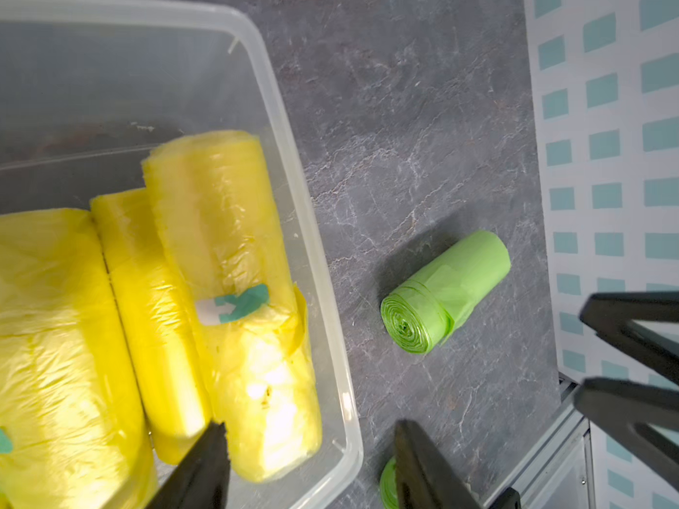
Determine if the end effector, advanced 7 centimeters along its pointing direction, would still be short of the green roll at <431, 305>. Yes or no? yes
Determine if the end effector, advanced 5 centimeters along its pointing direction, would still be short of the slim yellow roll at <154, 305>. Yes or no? yes
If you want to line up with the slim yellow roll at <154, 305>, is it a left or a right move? left
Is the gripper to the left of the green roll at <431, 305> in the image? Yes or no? yes
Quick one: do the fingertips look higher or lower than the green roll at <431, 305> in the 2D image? lower
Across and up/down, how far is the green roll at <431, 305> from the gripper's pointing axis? right 9.5 centimeters, down 5.5 centimeters
